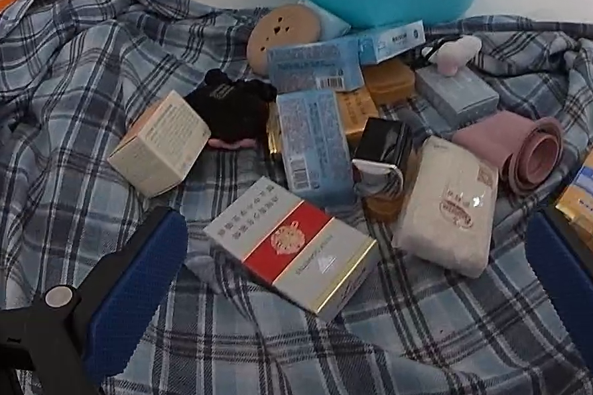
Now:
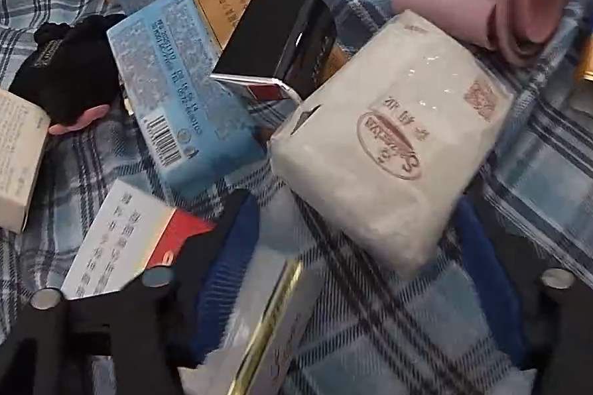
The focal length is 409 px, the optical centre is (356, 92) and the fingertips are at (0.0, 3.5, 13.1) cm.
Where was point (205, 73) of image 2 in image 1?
[337, 143]
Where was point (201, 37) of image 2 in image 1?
[339, 122]
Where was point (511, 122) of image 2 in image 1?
[505, 222]
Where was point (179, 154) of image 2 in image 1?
[307, 184]
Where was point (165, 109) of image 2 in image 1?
[306, 156]
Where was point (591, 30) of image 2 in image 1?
[569, 182]
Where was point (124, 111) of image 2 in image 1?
[265, 148]
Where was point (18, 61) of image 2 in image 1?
[178, 83]
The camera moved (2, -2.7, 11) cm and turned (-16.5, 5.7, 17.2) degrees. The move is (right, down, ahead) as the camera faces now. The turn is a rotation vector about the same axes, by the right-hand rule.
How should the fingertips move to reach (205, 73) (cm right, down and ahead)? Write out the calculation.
Same point in image 1: (337, 143)
Lens distortion: too large to triangulate
Depth by eye ≈ 15.3 cm
Right of the camera ≈ -5.9 cm
Down from the camera ≈ -0.8 cm
Offset = (right, down, depth) − fingertips = (-5.9, -0.8, 15.3) − (0.0, 3.5, 13.1) = (-5.9, -4.3, 2.2) cm
If I closed now, would that point be between the fingertips? no
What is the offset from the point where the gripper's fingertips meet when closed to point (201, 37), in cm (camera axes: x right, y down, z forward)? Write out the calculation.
Same point in image 1: (339, 122)
Lens distortion: too large to triangulate
Depth by eye ≈ 15.6 cm
Right of the camera ≈ -6.3 cm
Down from the camera ≈ -2.2 cm
Offset = (right, down, depth) − fingertips = (-6.3, -2.2, 15.6) − (0.0, 3.5, 13.1) = (-6.3, -5.7, 2.5) cm
If I closed now, would that point be between the fingertips? no
